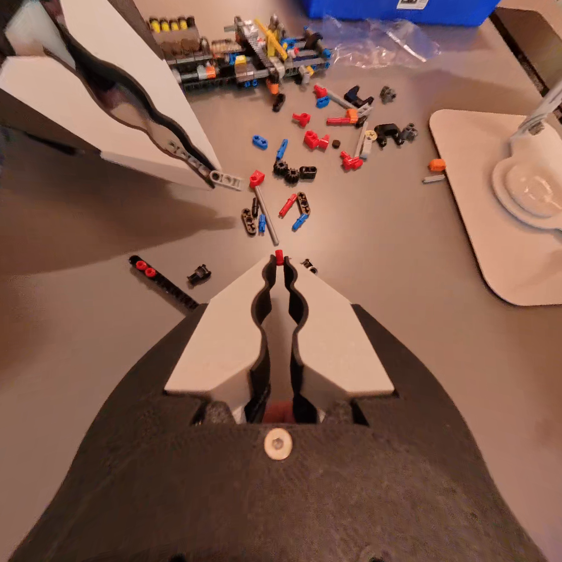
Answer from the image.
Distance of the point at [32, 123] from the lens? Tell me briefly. Roughly 11.2 cm.
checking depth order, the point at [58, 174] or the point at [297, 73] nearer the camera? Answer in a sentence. Pretty sure it's the point at [58, 174].
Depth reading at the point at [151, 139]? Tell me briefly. About 13.7 cm.
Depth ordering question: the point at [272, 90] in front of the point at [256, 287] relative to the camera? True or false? False.
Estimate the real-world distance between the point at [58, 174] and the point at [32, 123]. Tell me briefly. Around 9.2 cm.
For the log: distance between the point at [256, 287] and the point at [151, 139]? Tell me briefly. Around 11.2 cm.
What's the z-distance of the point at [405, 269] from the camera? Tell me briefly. Estimated at 19.9 cm.
